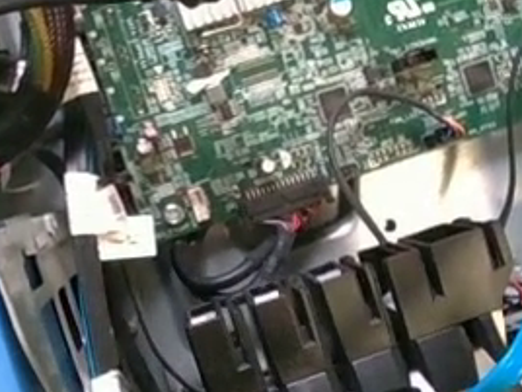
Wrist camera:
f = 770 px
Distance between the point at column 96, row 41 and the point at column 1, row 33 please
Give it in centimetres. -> Around 3.6cm
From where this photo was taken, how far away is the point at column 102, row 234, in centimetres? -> Around 23.7cm
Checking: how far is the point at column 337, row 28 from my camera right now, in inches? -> Around 11.8in
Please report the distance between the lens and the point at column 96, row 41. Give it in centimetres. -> Around 29.1cm
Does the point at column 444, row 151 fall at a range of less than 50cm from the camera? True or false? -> True
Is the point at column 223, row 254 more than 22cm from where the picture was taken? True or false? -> True
